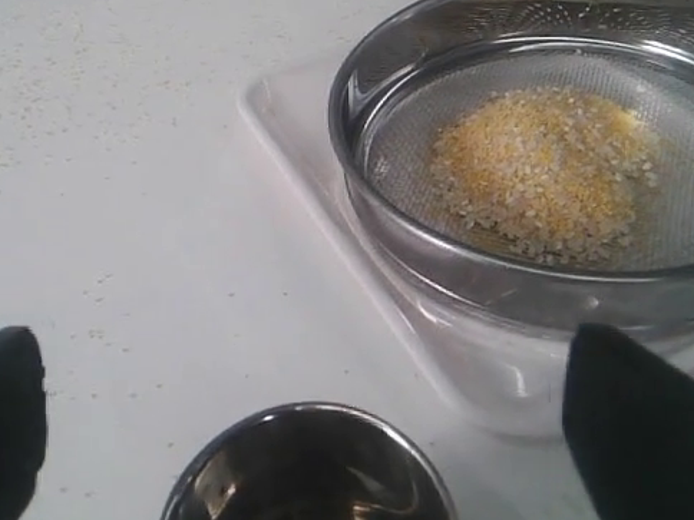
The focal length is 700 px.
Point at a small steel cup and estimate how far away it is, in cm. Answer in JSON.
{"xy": [307, 490], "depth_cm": 19.8}
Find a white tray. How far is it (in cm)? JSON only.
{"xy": [313, 148], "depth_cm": 37.4}
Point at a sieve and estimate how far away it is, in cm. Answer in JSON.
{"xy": [526, 282], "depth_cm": 25.1}
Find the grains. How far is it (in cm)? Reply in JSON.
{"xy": [541, 169], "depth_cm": 32.0}
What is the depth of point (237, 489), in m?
0.182
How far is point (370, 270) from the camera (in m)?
0.315
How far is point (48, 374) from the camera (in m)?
0.291
